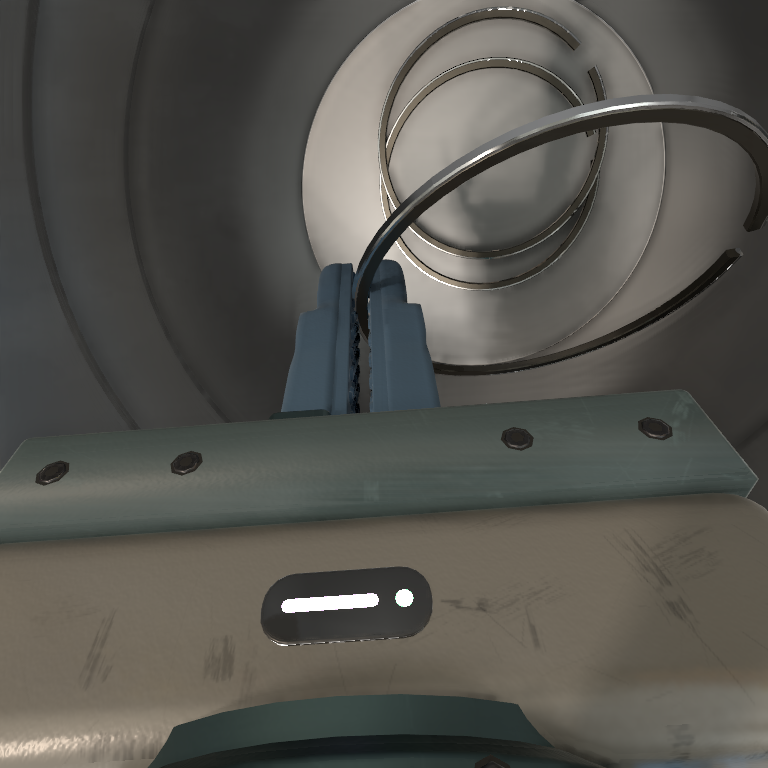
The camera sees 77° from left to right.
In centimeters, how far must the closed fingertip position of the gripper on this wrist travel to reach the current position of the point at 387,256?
14.9

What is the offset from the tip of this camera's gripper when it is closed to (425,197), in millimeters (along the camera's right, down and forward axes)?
(16, -10, -53)

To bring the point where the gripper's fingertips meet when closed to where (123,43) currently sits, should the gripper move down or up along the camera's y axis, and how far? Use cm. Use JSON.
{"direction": "up", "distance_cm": 6.6}

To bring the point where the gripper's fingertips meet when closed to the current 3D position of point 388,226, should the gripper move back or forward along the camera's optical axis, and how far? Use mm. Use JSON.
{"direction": "back", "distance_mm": 45}

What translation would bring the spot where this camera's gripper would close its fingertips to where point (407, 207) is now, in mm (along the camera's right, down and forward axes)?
(12, -9, -50)

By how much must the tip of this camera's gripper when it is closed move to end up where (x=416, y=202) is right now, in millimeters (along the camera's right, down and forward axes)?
(14, -9, -52)

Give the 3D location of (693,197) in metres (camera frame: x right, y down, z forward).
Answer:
(0.149, -0.090, 0.231)

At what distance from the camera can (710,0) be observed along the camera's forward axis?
16.8 cm

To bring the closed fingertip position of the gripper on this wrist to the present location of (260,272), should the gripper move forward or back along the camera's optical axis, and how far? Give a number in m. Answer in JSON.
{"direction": "forward", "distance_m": 0.091}

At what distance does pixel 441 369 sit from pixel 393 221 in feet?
0.286

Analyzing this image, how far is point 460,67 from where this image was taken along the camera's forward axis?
0.247 m

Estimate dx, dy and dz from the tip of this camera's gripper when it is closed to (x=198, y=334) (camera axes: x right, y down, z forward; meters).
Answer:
(-0.072, 0.011, 0.043)

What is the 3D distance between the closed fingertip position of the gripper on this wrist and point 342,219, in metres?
0.153

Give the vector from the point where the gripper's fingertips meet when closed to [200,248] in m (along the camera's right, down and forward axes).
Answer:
(-0.073, -0.027, 0.047)

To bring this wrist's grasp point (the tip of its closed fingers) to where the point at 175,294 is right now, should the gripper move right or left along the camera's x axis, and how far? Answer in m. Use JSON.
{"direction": "left", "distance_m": 0.077}

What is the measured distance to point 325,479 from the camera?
0.226ft

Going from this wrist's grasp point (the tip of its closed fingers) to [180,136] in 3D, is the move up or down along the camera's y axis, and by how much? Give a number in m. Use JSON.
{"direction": "up", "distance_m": 0.061}

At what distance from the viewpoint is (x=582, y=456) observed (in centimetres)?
6.9
